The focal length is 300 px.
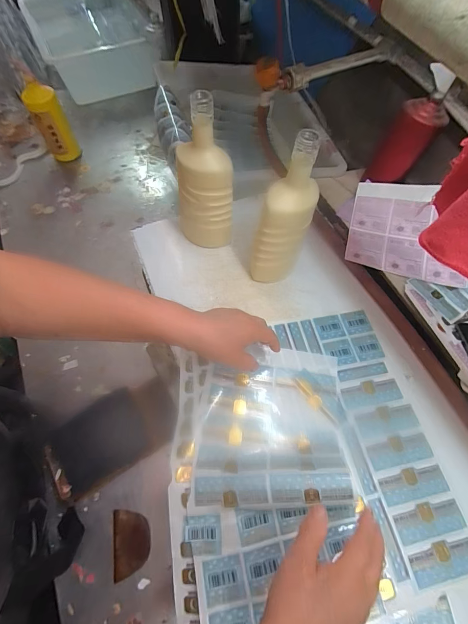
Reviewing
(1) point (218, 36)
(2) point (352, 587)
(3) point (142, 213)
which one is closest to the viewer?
(2) point (352, 587)

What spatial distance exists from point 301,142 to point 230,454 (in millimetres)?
419

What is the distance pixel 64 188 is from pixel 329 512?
3.010 feet

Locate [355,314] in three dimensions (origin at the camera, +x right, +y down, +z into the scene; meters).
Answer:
(0.220, 0.004, 0.535)

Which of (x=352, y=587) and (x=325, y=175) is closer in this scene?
(x=352, y=587)

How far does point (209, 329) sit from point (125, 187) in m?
0.65

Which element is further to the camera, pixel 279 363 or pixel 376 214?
pixel 376 214

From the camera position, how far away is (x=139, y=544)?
45.6 centimetres

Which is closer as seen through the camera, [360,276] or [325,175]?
[360,276]

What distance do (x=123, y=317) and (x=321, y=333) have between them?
33.5 centimetres

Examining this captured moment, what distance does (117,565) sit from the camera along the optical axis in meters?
0.45

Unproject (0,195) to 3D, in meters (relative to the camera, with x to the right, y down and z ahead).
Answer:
(-0.597, -0.298, 0.757)

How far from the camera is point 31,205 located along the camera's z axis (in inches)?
29.32

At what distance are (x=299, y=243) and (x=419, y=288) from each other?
0.828 ft

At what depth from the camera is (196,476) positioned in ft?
1.29

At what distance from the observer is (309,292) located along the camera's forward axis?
557mm

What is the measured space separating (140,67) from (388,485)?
114.6cm

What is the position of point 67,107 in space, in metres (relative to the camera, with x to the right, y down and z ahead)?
(-0.520, -0.640, 0.925)

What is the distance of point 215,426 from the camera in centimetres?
43.8

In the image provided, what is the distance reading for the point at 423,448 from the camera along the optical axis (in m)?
0.43

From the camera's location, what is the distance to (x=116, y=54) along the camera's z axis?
2.731 ft

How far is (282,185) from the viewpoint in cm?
41.6

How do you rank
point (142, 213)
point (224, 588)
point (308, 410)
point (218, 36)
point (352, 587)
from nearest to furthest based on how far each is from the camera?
point (352, 587) → point (224, 588) → point (308, 410) → point (218, 36) → point (142, 213)
